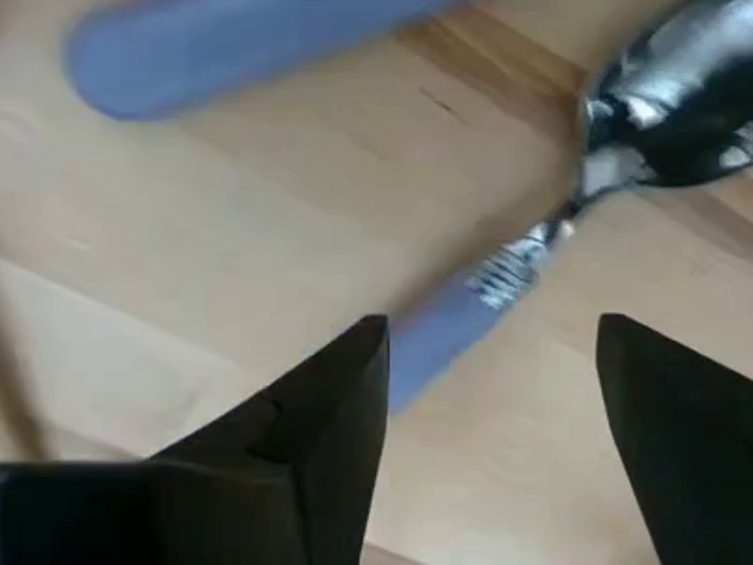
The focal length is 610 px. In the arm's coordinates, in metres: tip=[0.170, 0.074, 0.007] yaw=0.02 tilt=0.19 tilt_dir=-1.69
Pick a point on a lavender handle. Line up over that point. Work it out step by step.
Lavender handle: at (454, 330)
Spot straight below the gripper: (499, 285)
Gap right in the image ≈ -0.009 m
Gap up in the image ≈ -0.011 m
Image right, in the arm's axes = (cos(yaw), sin(yaw)) = (cos(0.02), sin(0.02)) = (1.000, 0.020)
Image up, in the arm's axes = (-sin(yaw), cos(yaw)) = (-0.020, 1.000)
Move = gap right * image right + gap up * image up = -0.009 * (1.000, 0.020) + (-0.011) * (-0.020, 1.000) = (-0.009, -0.011) m
Target = tip + move = (0.170, 0.074) + (-0.009, -0.011) = (0.161, 0.063) m
Distance to move = sqrt((-0.009)^2 + (-0.011)^2) = 0.014 m
Lined up already (within 0.02 m)? 0.014 < 0.02, so yes
